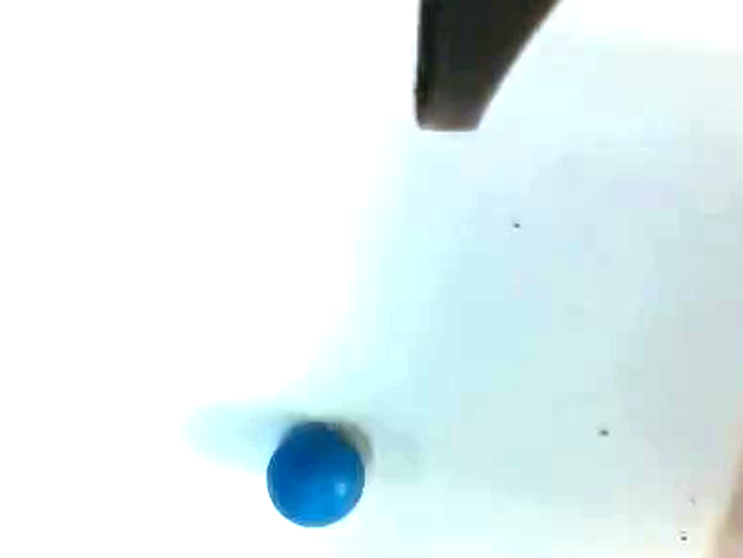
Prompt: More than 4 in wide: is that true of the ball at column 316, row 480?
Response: no

